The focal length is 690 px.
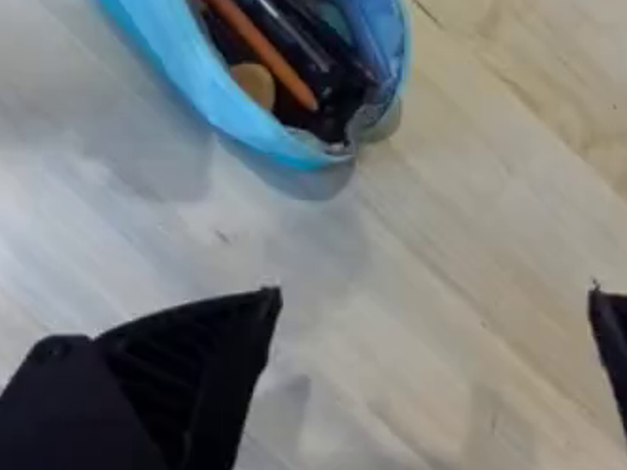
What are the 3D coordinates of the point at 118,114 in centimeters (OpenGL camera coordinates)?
(-11.7, 7.4, -44.8)

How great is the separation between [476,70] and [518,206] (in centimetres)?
10.1

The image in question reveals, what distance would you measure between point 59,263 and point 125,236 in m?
0.038

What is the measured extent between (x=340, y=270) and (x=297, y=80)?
11.9cm

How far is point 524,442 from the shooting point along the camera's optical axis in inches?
16.57

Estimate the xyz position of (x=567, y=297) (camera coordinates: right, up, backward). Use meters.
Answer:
(0.169, -0.042, -0.442)

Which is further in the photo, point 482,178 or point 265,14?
point 482,178

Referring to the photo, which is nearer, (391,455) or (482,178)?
(391,455)

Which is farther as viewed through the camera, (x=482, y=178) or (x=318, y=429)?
(x=482, y=178)

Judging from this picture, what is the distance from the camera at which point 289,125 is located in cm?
42.7

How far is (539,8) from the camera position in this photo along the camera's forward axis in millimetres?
489

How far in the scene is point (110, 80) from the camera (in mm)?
452

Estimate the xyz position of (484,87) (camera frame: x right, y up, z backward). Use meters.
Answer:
(0.119, 0.103, -0.471)

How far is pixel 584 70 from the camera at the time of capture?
481 mm

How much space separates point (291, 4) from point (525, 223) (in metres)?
0.205

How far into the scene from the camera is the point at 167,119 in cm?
45.0

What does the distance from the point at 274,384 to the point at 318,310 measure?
0.051 meters

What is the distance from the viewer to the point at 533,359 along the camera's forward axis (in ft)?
1.417

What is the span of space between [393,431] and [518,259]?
0.453 feet

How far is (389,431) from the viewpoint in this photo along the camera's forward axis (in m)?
0.419

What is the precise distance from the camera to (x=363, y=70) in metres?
0.425
